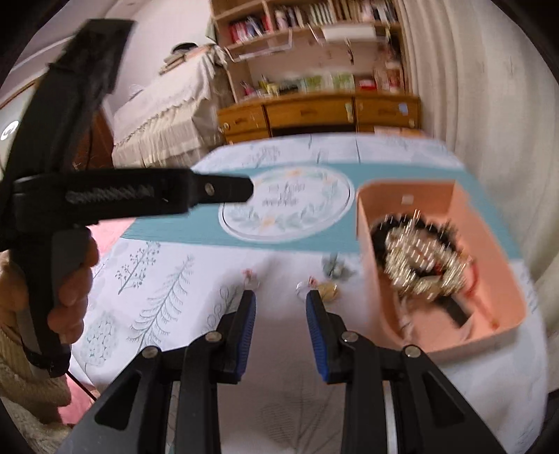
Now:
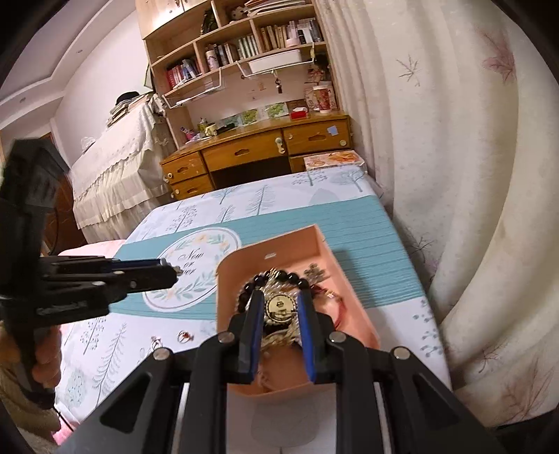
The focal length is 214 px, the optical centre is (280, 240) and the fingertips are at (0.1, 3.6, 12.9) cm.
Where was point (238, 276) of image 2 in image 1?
[372, 212]
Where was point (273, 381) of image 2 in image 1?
[419, 334]
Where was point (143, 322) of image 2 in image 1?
[223, 254]
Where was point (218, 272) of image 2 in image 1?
[358, 200]
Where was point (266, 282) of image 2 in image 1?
[405, 227]
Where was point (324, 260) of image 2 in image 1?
[456, 219]
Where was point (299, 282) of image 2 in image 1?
[440, 234]
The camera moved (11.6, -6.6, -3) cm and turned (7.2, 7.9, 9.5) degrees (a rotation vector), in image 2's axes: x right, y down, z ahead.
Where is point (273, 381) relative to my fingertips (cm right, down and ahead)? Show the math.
In image 1: (419, 334)
Lens distortion: too large to triangulate
Depth: about 16.4 cm
Right of the camera: about -0.7 cm
Down from the camera: about 12.9 cm
Offset = (right, down, depth) - fingertips = (-0.7, 12.9, 16.4) - (0.1, 3.6, 12.9) = (-0.8, 9.3, 3.5) cm
Would closing now pinch that exact spot? no
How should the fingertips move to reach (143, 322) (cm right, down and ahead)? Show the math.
In image 1: (223, 254)
Lens distortion: too large to triangulate
Depth: about 25.7 cm
Right of the camera: about -20.7 cm
Down from the camera: about 12.4 cm
Offset = (right, down, depth) - fingertips = (-20.7, 12.4, 25.7) - (0.1, 3.6, 12.9) = (-20.8, 8.8, 12.8) cm
Would closing now pinch that exact spot? no
